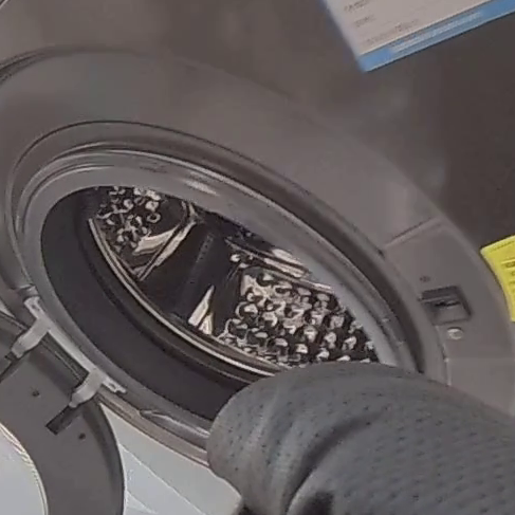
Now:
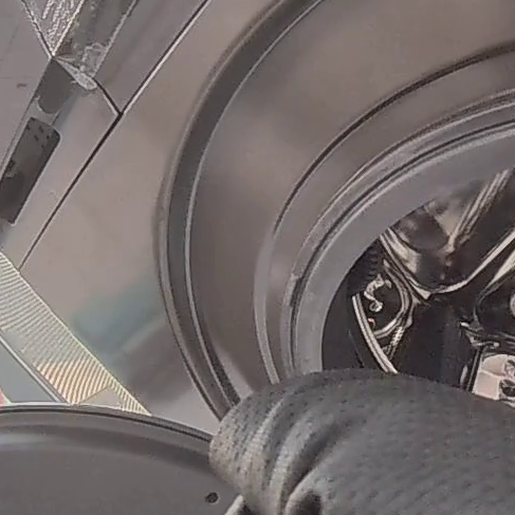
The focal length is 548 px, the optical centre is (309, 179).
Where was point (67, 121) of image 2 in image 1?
out of view
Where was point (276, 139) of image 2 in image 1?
[2, 138]
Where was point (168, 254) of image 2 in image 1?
out of view
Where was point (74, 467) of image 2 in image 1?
out of view
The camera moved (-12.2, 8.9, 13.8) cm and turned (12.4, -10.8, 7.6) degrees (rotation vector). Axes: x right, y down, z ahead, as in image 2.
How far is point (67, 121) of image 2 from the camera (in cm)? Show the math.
Match in image 1: out of view, so can't triangulate
Depth ≈ 26.2 cm
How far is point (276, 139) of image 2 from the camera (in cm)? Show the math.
Match in image 1: (2, 138)
Lens distortion: too large to triangulate
Depth ≈ 22.8 cm
